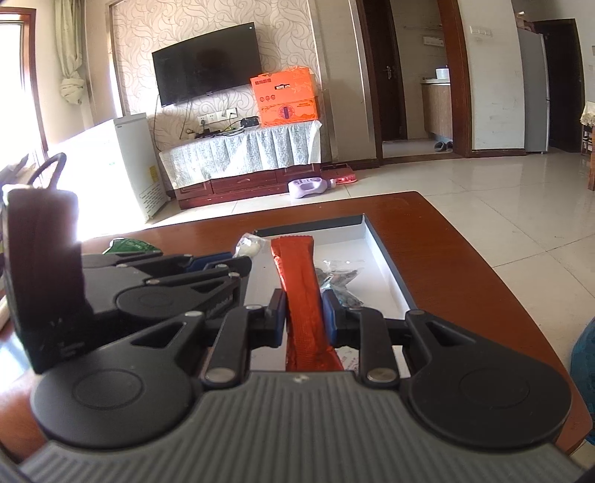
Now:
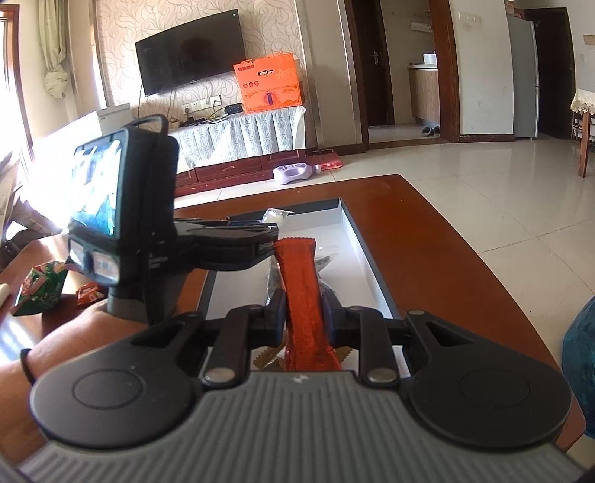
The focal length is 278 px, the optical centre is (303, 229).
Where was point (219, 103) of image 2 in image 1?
[235, 115]
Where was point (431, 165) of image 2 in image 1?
[444, 180]
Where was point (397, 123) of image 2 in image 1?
[410, 138]
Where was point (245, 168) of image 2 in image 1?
[260, 181]
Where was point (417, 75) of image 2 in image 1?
[429, 90]
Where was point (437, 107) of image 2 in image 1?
[449, 122]
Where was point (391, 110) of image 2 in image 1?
[404, 124]
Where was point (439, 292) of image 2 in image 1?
[458, 304]
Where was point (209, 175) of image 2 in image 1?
[224, 187]
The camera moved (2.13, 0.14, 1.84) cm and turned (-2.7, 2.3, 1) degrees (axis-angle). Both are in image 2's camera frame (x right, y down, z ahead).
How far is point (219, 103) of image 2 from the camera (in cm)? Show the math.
Match in image 1: (235, 115)
Lens distortion: too large to triangulate
Depth by eye ≈ 213.6 cm
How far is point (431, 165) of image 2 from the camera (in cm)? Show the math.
Match in image 1: (444, 180)
Lens distortion: too large to triangulate
Depth by eye ≈ 193.4 cm
